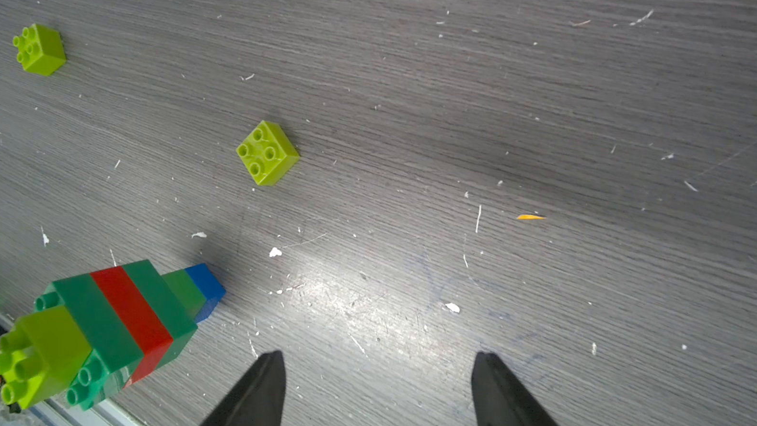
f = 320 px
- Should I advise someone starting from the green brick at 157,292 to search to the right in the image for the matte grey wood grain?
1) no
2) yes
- 2) yes
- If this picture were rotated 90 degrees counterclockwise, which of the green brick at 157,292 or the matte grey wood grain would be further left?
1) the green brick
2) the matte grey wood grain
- 2) the matte grey wood grain
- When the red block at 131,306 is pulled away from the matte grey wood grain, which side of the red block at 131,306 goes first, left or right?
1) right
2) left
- 2) left
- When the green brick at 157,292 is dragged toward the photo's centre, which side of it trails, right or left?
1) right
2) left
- 2) left
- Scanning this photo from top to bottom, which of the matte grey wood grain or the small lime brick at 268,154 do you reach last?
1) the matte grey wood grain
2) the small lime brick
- 2) the small lime brick
